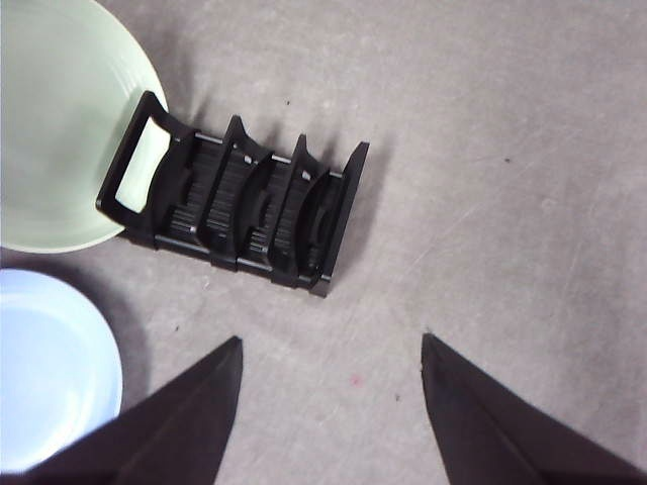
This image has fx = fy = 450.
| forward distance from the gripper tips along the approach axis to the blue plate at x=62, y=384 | 195 millimeters |
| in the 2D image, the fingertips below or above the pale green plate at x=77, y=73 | below |
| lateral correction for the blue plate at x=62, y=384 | left |
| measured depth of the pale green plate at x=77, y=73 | 372 millimeters |
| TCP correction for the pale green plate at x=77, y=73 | 207 millimeters left / 65 millimeters up |
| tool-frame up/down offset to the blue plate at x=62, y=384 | 166 millimeters down |
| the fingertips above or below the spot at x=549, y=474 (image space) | above |
